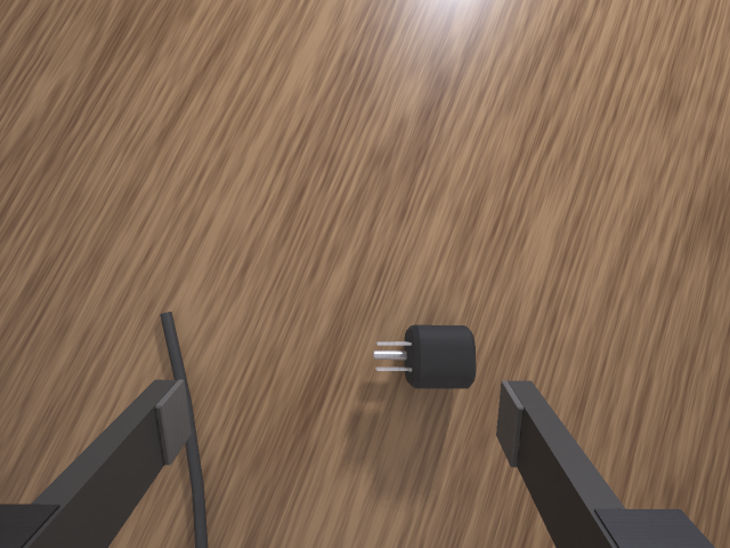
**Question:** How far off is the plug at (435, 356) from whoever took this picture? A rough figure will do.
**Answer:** Approx. 195 mm.

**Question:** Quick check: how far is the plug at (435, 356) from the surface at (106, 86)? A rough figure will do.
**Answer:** Approx. 238 mm.

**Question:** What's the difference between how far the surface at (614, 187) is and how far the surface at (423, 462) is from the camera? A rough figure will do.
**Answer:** Approx. 36 mm.

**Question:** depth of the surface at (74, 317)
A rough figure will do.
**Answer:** Approx. 212 mm.

